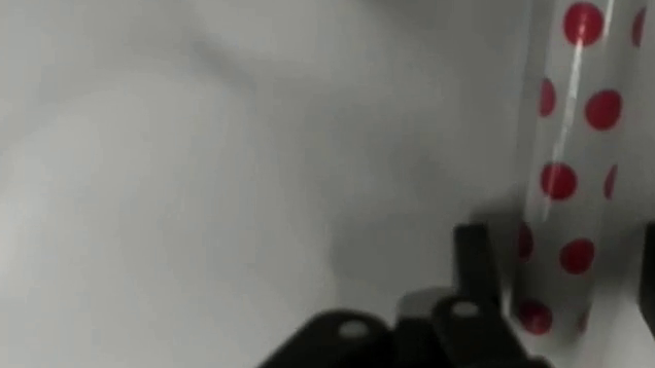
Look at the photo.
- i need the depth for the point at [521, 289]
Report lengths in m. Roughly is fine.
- 0.16 m
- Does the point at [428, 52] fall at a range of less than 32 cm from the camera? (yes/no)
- Yes
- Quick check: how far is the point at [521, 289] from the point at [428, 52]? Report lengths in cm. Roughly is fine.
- 5 cm
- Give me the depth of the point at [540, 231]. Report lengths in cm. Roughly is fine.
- 15 cm
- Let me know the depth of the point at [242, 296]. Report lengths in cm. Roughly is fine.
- 18 cm
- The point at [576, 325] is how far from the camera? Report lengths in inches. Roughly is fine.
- 6 in
